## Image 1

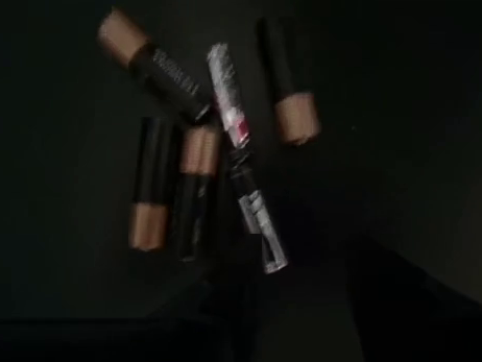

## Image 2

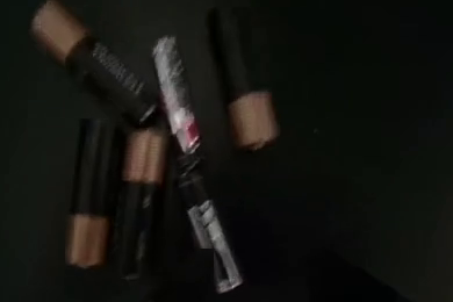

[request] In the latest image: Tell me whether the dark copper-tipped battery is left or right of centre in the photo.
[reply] left
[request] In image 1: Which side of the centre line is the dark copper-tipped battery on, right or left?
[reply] left
